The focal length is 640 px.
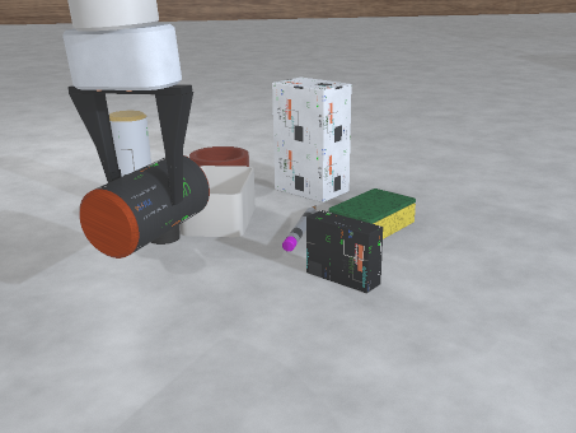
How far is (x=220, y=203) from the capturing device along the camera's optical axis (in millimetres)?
809

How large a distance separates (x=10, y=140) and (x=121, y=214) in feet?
2.782

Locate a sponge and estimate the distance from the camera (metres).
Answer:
(379, 209), 0.811 metres

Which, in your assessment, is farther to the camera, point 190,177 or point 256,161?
point 256,161

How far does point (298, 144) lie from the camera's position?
3.080ft

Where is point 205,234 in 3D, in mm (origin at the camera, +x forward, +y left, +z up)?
(827, 106, -24)

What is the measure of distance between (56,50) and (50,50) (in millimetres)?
25

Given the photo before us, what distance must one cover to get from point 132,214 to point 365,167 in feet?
1.987

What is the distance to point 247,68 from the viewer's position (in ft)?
7.135

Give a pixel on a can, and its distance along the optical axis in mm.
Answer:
(140, 208), 573 mm

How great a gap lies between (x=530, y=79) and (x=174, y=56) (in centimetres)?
162.2

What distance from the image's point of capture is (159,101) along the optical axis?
1.865ft

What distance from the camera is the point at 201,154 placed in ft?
3.401

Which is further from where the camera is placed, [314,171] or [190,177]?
[314,171]

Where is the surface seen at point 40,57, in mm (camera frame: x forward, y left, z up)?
(2438, 916, 585)

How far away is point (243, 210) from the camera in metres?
0.826

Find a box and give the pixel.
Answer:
(343, 250)

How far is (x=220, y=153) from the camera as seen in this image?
41.42 inches

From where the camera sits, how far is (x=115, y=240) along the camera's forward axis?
57.9cm

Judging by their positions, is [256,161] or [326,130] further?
[256,161]
